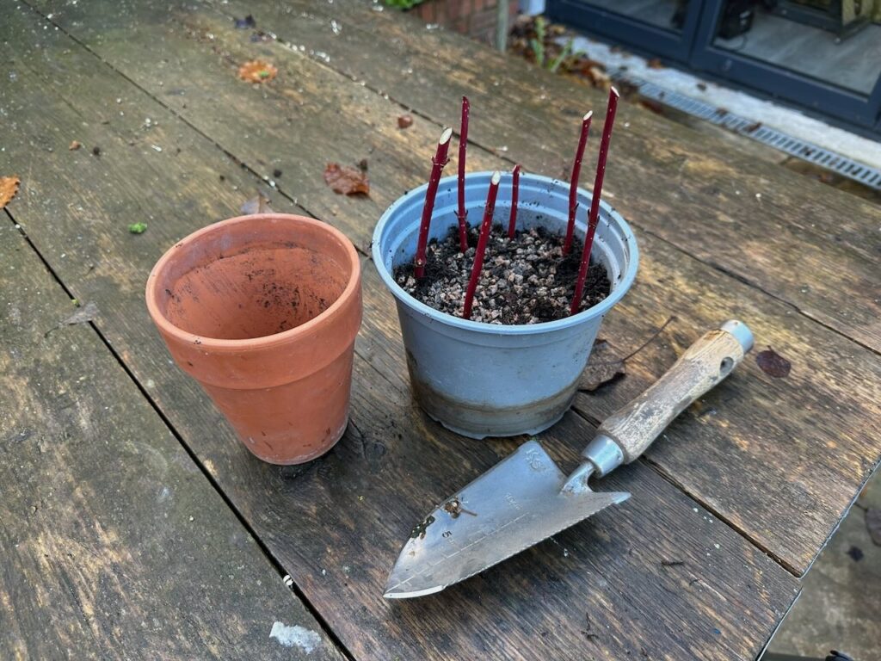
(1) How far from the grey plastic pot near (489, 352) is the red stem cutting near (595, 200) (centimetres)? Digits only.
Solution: 12.0
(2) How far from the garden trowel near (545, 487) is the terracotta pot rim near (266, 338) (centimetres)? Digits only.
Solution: 21.0
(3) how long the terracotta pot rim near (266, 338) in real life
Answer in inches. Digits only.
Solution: 5.0
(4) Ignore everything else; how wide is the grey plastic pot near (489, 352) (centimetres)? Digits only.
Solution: 18.2
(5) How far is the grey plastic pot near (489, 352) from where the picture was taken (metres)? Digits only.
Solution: 0.513
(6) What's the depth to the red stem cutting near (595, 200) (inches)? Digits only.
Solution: 20.3
